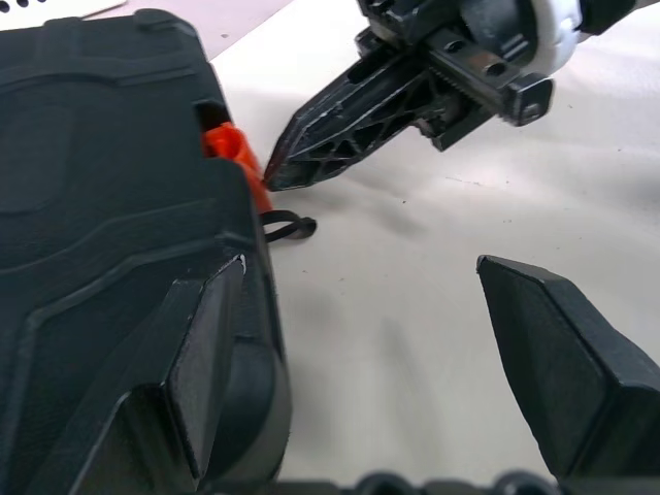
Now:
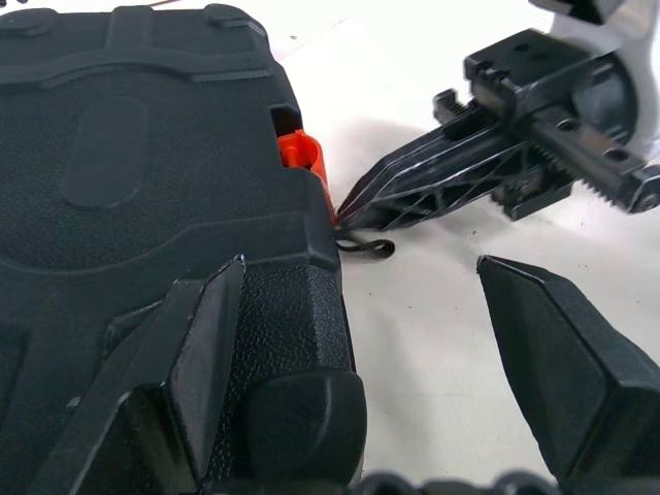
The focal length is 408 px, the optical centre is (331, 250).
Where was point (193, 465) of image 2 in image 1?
on the gripper
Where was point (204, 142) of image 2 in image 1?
[126, 143]
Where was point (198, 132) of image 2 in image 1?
[119, 134]
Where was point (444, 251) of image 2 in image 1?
[377, 221]
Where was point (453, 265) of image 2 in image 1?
[385, 233]
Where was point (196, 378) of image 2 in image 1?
on the gripper
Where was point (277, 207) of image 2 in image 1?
[195, 194]
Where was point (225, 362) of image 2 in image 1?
on the gripper
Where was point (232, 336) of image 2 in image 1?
on the gripper
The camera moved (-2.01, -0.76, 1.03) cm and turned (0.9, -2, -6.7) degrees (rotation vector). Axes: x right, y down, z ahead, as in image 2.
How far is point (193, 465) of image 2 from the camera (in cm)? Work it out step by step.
Same point in image 1: it moves with the camera, so can't triangulate
Depth by eye ≈ 6.9 cm
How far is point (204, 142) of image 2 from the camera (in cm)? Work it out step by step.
Same point in image 1: (126, 143)
Lens distortion: small
With the camera's turn undone = (126, 143) rotated by (-0.9, 2, 6.7) degrees = (157, 130)
Shift in x = 157 - 204 = -47 px
Pixels from centre = 157 - 331 = -174 px
Depth = (focal length · move right - pixels from centre · move ahead) / shift = (408 · (-2.01) - (-174) · 1.03) / (-47) = (-820.08 - (-179.22)) / (-47) = -640.86 / (-47) = 13.6 cm
